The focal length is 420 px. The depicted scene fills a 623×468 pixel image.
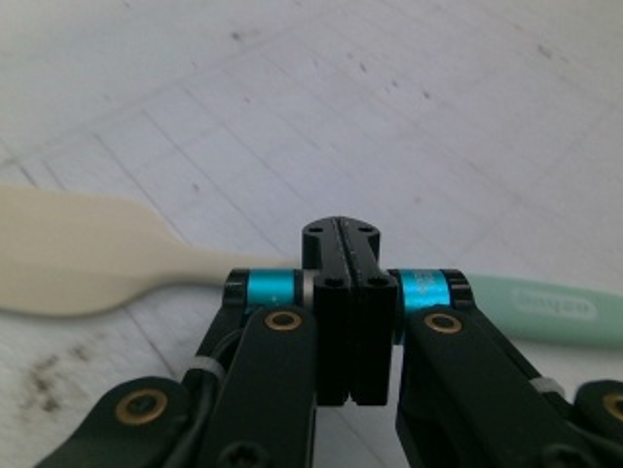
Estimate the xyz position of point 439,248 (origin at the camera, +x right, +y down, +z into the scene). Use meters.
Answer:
(0.041, 0.005, 0.138)

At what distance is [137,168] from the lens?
0.144 metres

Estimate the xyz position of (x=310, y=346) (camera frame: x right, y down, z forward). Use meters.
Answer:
(0.000, 0.017, 0.064)

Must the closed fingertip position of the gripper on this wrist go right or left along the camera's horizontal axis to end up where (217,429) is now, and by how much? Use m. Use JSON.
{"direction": "left", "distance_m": 0.016}

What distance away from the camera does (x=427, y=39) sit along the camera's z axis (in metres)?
0.204

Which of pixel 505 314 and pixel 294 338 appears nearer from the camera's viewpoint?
pixel 294 338

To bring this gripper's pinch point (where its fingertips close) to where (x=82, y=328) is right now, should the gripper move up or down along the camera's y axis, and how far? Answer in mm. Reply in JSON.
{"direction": "down", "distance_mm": 18}

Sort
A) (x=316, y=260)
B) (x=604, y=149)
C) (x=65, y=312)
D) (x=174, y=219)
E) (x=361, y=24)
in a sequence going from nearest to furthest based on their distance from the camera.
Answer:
(x=316, y=260), (x=65, y=312), (x=174, y=219), (x=604, y=149), (x=361, y=24)

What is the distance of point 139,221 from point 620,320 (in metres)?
0.139

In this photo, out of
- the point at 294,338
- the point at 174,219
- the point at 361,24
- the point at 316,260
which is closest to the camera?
the point at 294,338

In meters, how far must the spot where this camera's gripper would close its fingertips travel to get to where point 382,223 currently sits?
0.035

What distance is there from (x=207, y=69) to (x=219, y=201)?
71 mm

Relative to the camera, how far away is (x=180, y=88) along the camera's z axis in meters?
0.168

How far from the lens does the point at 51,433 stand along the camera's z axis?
0.319ft

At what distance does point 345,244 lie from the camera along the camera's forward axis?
0.299 ft

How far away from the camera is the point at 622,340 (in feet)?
0.376

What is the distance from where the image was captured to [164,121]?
157mm

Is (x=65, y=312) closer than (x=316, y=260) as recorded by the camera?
No

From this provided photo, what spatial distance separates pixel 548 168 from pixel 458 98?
4.6 centimetres

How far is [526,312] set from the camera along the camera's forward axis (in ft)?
0.328

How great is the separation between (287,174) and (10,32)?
0.467 ft

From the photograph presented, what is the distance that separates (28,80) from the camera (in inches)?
6.39

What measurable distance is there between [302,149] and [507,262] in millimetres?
80

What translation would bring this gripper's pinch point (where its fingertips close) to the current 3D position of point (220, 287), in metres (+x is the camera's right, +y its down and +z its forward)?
(-0.032, 0.008, 0.010)

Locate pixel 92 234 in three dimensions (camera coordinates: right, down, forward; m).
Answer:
(-0.068, 0.000, 0.127)

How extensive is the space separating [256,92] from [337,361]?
0.127 m
